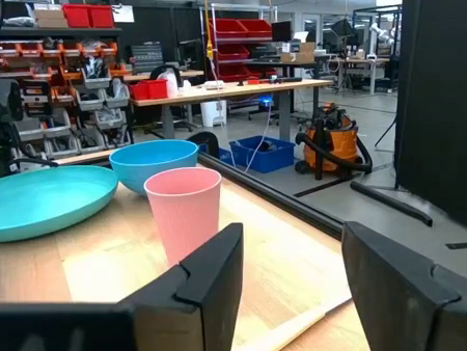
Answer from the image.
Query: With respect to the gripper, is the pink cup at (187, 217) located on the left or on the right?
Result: Going by the photo, left.
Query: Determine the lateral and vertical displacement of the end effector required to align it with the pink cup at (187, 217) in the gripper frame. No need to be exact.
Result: Shift 8 cm to the left and 10 cm down.
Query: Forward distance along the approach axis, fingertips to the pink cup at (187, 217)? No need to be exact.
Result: Approx. 20 cm.
